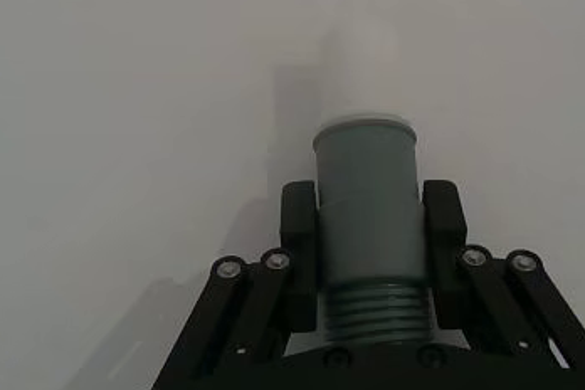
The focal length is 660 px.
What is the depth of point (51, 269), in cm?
18.5
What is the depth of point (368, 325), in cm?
14.8
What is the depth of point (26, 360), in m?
0.17
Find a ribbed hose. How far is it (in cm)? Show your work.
Pixel: (365, 311)
Endpoints: (326, 313), (429, 313)
Apparent span = 429 - 326 = 103 px
Physical span ~ 2.4 cm
Depth = focal length * physical span / apparent span = 660 * 2.4 / 103 = 15.4 cm
